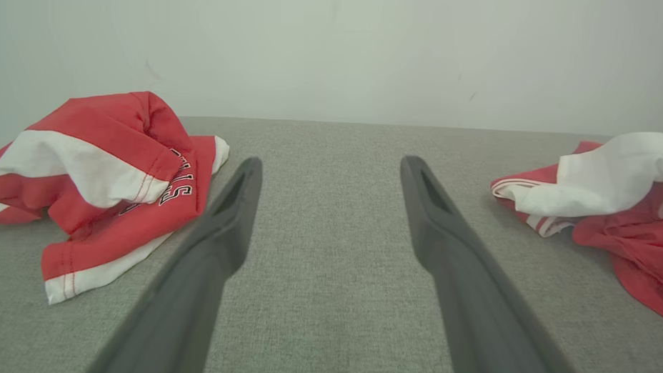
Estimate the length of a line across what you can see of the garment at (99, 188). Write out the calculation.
Real span ≈ 12.9 cm
Endpoints: (48, 115), (146, 256)
Span in the image = sqrt((146 - 48)^2 + (256 - 115)^2) = 172 px
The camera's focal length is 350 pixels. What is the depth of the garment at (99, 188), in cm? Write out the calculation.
Distance = focal length * real span / span in the image = 350 * 12.9 / 172 = 26.2 cm
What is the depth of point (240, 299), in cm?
23.0
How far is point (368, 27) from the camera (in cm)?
58.5
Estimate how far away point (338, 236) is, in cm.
27.8
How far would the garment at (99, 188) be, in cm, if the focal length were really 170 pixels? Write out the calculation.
Distance = focal length * real span / span in the image = 170 * 12.9 / 172 = 12.8 cm
